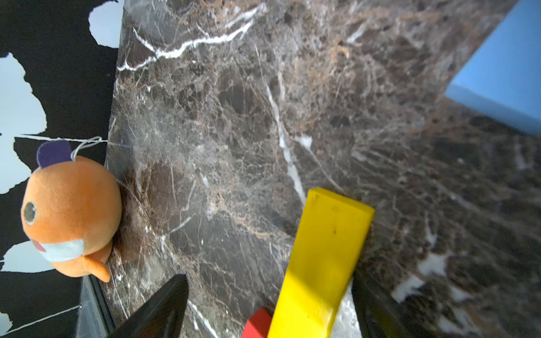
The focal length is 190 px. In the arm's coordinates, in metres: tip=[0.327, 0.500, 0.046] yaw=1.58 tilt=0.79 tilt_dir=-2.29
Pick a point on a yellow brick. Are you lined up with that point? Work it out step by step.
Yellow brick: pixel (322, 257)
Spot straight below the gripper: (282, 271)
Error right in the image ≈ 0.023 m
Error up in the image ≈ 0.013 m
Image right, in the arm's axes = (cos(yaw), sin(yaw)) = (cos(1.58), sin(1.58)) = (-0.009, 1.000)
Image up, in the arm's axes = (-sin(yaw), cos(yaw)) = (-1.000, -0.009)
Move = error right × image right + error up × image up = 0.023 × (-0.009, 1.000) + 0.013 × (-1.000, -0.009) = (-0.013, 0.023) m
Goal = tip + move = (0.327, 0.500) + (-0.013, 0.023) = (0.314, 0.523) m
Length of the move = √((-0.013)² + 0.023²) = 0.026 m
Lined up (within 0.02 m)? 0.026 ≥ 0.02, so no
